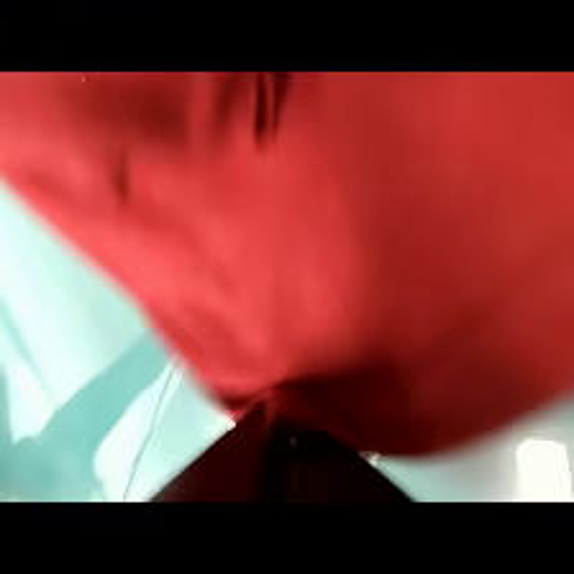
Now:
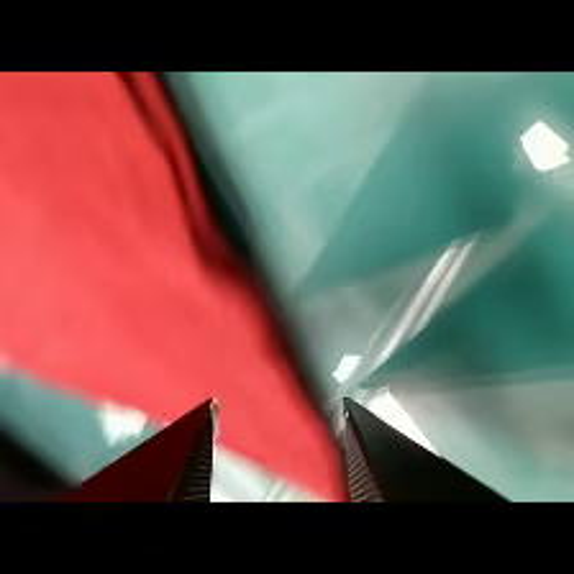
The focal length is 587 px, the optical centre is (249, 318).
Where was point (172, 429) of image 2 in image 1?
on the gripper
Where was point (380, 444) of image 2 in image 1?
on the gripper
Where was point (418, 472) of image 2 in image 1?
on the gripper
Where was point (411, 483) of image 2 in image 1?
on the gripper
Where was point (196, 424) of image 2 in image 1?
on the gripper
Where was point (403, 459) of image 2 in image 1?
on the gripper
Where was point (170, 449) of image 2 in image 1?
on the gripper
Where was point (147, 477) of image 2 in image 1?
on the gripper
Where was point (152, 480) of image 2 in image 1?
on the gripper
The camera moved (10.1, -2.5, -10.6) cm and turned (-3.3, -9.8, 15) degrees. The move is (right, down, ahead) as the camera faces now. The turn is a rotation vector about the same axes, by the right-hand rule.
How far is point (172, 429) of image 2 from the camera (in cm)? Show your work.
In image 1: it moves with the camera, so can't triangulate
Depth by eye ≈ 14.0 cm
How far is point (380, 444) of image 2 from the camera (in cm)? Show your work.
In image 1: it moves with the camera, so can't triangulate
Depth by eye ≈ 13.2 cm
